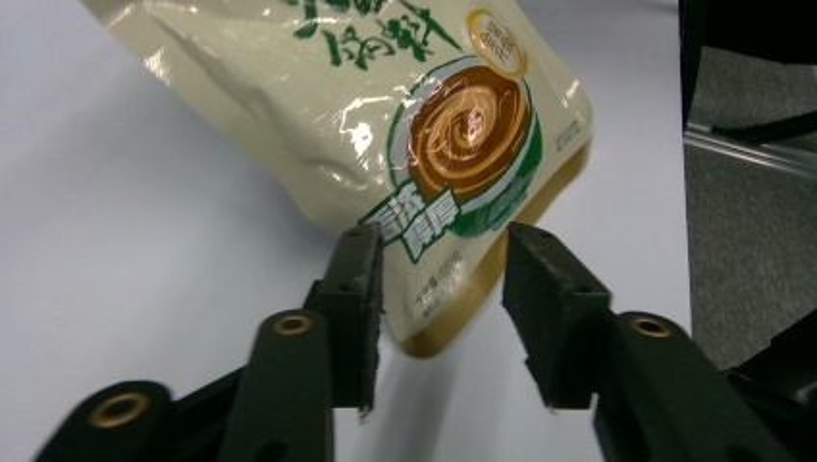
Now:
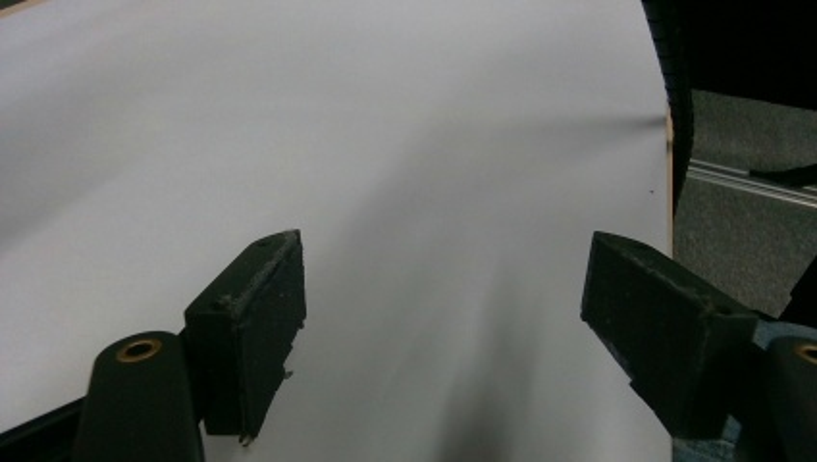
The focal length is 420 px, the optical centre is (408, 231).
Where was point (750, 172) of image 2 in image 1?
[712, 128]
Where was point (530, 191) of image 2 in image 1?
[491, 425]
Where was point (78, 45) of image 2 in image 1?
out of view
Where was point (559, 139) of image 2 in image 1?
hidden
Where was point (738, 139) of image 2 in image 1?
[703, 90]
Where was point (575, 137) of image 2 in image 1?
hidden
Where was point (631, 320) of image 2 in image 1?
on the gripper
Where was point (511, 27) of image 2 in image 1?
hidden
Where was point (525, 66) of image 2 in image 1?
hidden
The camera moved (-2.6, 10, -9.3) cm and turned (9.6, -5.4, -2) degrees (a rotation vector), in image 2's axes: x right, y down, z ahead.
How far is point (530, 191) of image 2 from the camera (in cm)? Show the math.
Same point in image 1: (491, 425)
Lens distortion: small
Without the rotation = (491, 425) rotated by (-9.6, 5.4, 2) degrees = (535, 529)
Disparity in y = 529 - 191 = 338 px
Pixels from centre = 529 - 231 = 298 px
Depth = (focal length * move down - pixels from centre * move ahead) / disparity = (420 * 10 - 298 * (-9.3)) / 338 = (4200 - (-2771.4)) / 338 = 6971.4 / 338 = 20.6 cm
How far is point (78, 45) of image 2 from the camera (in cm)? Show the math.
Same point in image 1: out of view, so can't triangulate
Estimated depth: about 30.8 cm
